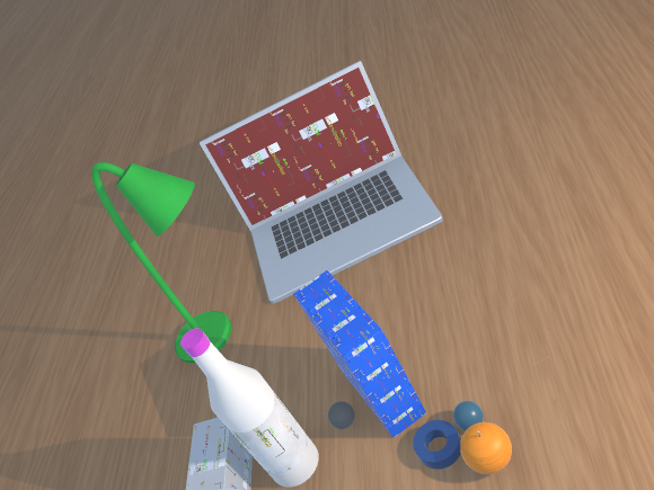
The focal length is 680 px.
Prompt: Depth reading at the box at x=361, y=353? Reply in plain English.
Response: 0.85 m, roughly.

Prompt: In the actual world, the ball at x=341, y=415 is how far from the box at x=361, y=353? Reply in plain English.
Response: I get 0.17 m.

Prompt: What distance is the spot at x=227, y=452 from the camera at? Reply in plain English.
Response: Approximately 0.96 m.

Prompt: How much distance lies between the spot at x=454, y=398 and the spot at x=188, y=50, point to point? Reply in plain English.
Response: About 1.79 m.

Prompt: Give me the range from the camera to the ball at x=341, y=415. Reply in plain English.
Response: The depth is 0.98 m.

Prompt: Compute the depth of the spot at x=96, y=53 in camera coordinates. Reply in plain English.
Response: The spot at x=96, y=53 sits about 2.74 m away.

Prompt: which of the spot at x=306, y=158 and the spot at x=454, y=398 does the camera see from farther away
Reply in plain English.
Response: That's the spot at x=306, y=158.

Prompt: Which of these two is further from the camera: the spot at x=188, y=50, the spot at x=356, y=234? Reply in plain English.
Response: The spot at x=188, y=50.

